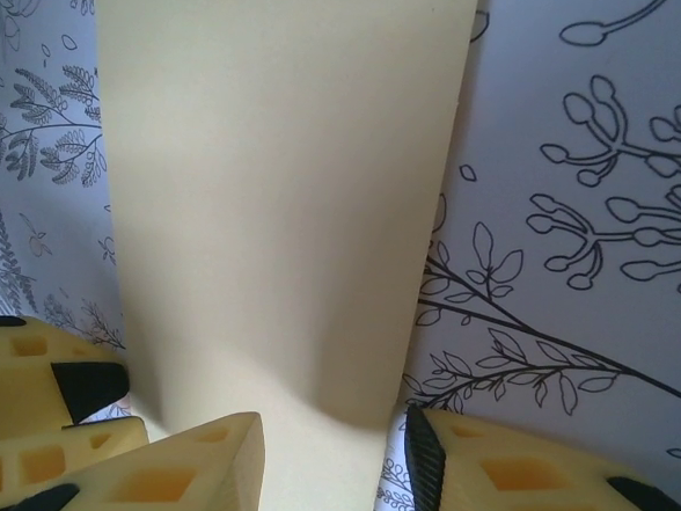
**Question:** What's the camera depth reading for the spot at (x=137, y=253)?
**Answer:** 5.2 in.

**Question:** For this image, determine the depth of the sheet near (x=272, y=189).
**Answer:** 3.8 in.

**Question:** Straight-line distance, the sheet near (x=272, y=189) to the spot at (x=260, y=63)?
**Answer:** 1.0 in.

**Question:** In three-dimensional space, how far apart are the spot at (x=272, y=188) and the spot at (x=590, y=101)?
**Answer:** 2.4 in.

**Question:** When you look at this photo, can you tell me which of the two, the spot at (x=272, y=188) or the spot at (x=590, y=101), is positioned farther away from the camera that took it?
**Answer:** The spot at (x=272, y=188).

